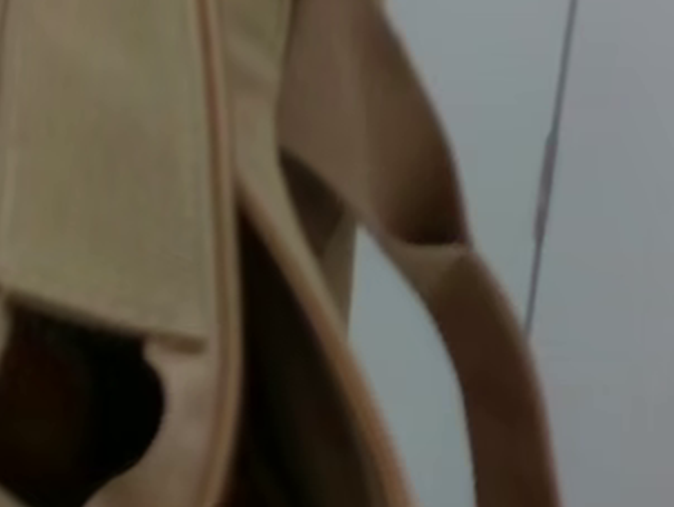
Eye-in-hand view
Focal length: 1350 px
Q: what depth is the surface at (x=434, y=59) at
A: Approximately 64.9 cm
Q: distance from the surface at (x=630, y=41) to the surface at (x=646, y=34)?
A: Approximately 0.7 cm
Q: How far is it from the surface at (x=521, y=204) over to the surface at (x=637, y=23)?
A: Approximately 9.8 cm
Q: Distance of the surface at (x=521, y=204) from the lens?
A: Approximately 63.8 cm
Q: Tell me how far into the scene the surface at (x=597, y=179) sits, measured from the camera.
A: Approximately 62.4 cm
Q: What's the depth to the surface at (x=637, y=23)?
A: Approximately 59.9 cm
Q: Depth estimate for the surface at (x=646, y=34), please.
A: Approximately 59.7 cm
